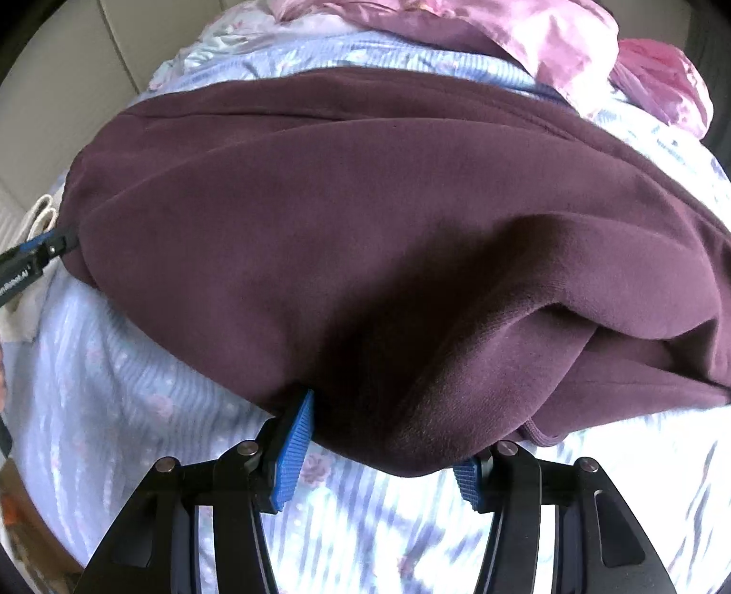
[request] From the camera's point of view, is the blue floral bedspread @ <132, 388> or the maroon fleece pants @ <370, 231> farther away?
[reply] Looking at the maroon fleece pants @ <370, 231> and the blue floral bedspread @ <132, 388>, the one further back is the blue floral bedspread.
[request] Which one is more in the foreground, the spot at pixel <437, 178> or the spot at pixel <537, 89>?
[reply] Between the spot at pixel <437, 178> and the spot at pixel <537, 89>, the one more in the foreground is the spot at pixel <437, 178>.
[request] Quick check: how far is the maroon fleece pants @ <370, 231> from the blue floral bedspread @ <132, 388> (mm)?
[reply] The distance of the maroon fleece pants @ <370, 231> from the blue floral bedspread @ <132, 388> is about 189 millimeters.
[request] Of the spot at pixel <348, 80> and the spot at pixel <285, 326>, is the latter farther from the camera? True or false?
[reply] false
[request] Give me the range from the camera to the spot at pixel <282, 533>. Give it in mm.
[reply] The spot at pixel <282, 533> lies at roughly 111 millimeters from the camera.
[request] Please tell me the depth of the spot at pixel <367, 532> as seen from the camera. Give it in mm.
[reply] Looking through the camera, the spot at pixel <367, 532> is about 109 millimeters away.
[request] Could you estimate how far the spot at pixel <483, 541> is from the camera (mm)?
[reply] In camera coordinates, the spot at pixel <483, 541> has a depth of 99 millimeters.
